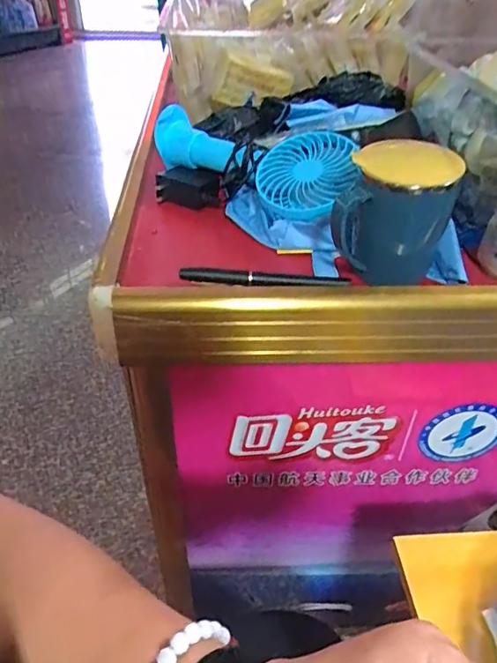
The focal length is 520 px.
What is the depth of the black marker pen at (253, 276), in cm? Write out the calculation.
Edge pixels: (178, 272), (348, 284)
True size parallel to the image plane ≈ 14.4 cm
Size in pixels = √((348 − 178)² + (284 − 272)²) = 170 px
Depth = focal length × true size ÷ size in pixels = 520 × 14.4 ÷ 170 = 44.0 cm
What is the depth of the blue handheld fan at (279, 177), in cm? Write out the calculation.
Edge pixels: (155, 144), (357, 178)
True size parallel to the image plane ≈ 21.2 cm
Size in pixels = √((357 − 155)² + (178 − 144)²) = 205 px
Depth = focal length × true size ÷ size in pixels = 520 × 21.2 ÷ 205 = 53.8 cm
